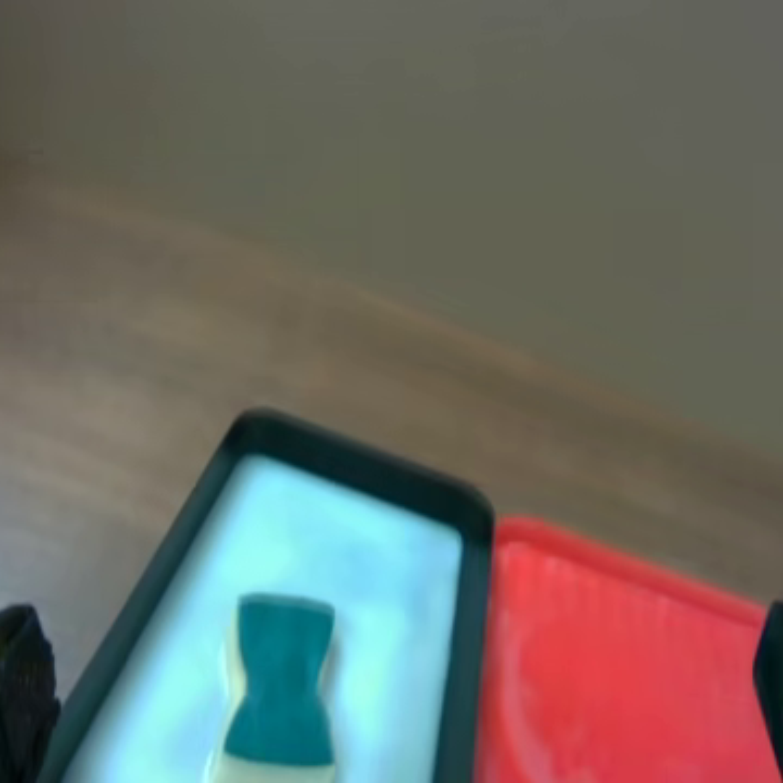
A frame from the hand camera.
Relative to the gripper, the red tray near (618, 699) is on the right.
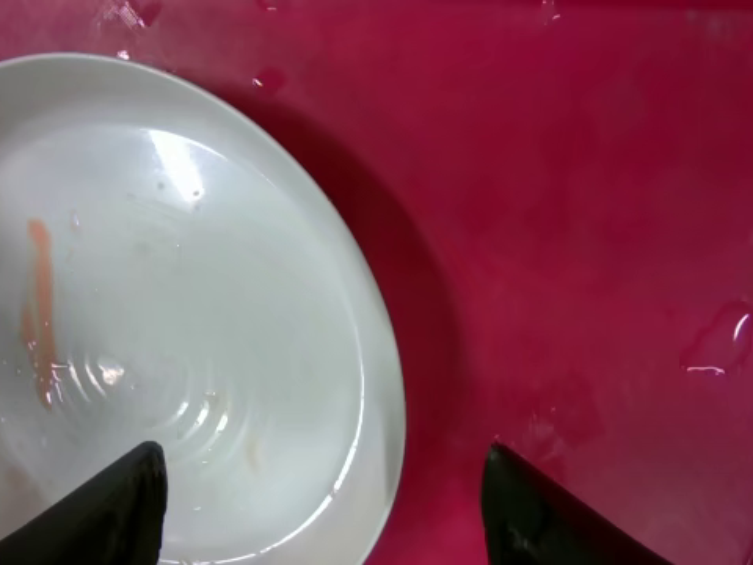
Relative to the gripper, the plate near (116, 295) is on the left.
